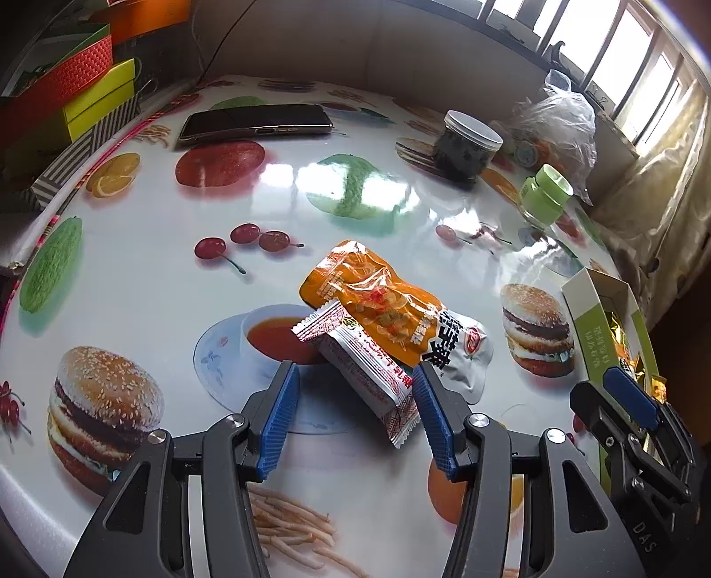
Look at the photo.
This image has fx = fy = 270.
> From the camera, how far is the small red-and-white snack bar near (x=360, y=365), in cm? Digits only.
11.7
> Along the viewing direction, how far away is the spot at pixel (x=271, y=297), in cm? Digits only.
14.8
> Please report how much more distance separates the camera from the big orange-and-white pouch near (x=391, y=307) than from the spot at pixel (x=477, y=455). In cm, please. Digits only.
8.6
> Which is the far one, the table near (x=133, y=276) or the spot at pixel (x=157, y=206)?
spot at pixel (x=157, y=206)
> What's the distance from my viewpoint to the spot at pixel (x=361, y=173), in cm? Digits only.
22.5
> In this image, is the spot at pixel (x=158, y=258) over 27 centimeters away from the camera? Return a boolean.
false
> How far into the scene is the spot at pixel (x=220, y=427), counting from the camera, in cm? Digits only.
7.1
